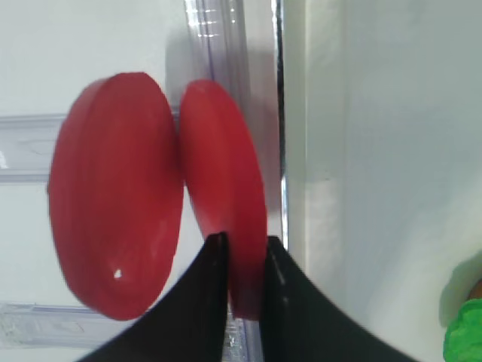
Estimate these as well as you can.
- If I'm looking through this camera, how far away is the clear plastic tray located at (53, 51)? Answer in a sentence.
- I'd estimate 15.8 cm.
